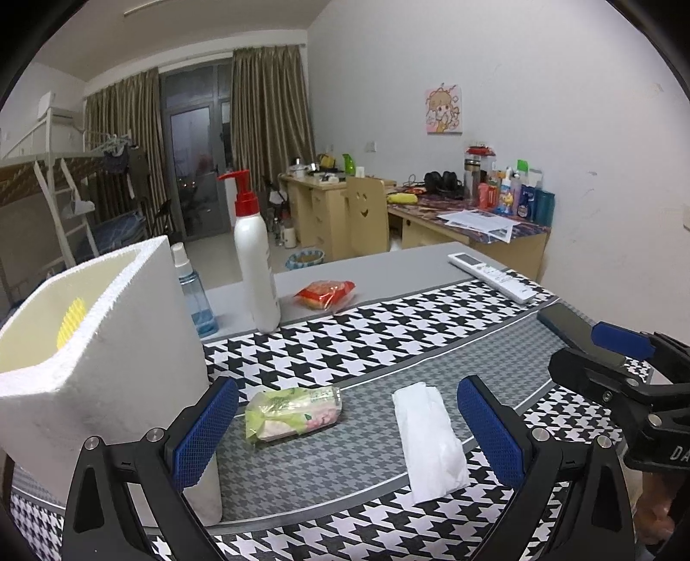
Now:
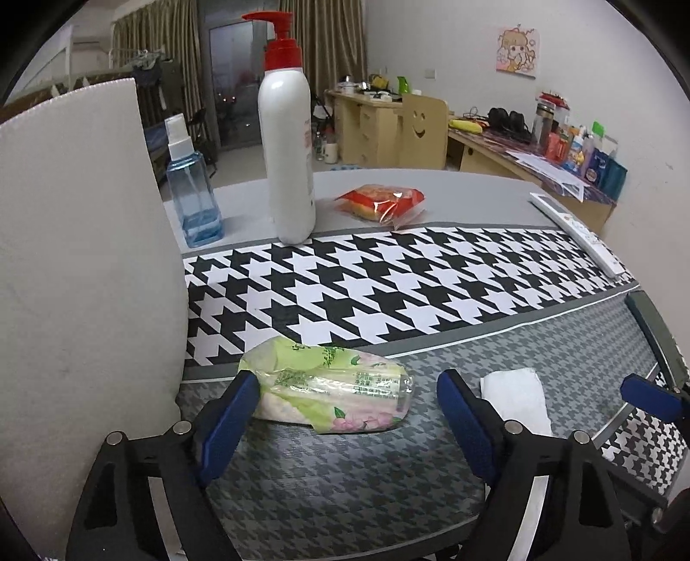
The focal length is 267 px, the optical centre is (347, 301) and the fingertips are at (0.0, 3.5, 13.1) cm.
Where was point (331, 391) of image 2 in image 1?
[298, 407]
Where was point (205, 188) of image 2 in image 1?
[202, 296]
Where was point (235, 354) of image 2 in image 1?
[242, 402]
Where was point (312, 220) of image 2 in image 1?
[279, 315]
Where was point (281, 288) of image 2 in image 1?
[264, 361]
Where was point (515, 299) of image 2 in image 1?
[422, 343]
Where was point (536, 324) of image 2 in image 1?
[439, 356]
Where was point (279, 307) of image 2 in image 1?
[265, 372]
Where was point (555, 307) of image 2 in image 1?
[458, 341]
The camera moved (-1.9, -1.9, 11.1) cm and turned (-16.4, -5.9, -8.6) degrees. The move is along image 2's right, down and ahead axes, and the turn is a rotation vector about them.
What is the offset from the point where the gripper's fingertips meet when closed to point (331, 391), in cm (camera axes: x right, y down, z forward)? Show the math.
Same point in image 1: (298, 407)
Lens distortion: too large to triangulate
Estimated depth ≈ 11.2 cm
Right of the camera = (x - centre x) · depth / focal length = (331 - 347) · 11.2 / 267 = -0.7 cm
Down from the camera = (y - centre y) · depth / focal length = (391 - 301) · 11.2 / 267 = 3.8 cm
Offset = (right, down, depth) - fingertips = (-0.7, 3.8, 11.2) - (0.0, 3.5, 13.1) = (-0.7, 0.3, -1.9) cm
Is that point where the fingertips would close? yes
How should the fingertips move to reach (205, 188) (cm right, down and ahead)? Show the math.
Same point in image 1: (202, 296)
Lens distortion: too large to triangulate
Estimated depth ≈ 20.5 cm
Right of the camera ≈ -13.1 cm
Down from the camera ≈ -10.4 cm
Offset = (right, down, depth) - fingertips = (-13.1, -10.4, 20.5) - (0.0, 3.5, 13.1) = (-13.1, -13.9, 7.4) cm
Is that point where the fingertips would close? no
